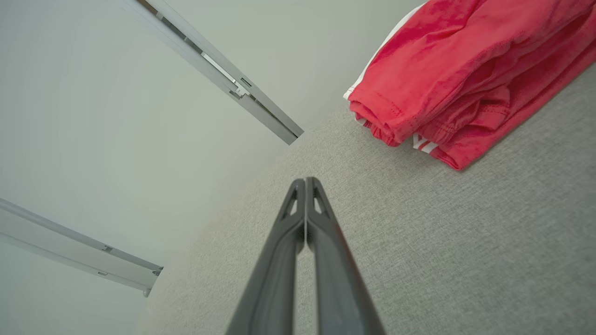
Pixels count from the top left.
Relative to the camera, the garment at x=465, y=79 sits at a depth of 15.3 cm.
The depth of the spot at pixel x=91, y=42 is 59.1 cm.
The range offset of the spot at pixel x=141, y=178 beyond the spot at pixel x=80, y=39 is 27.2 cm.
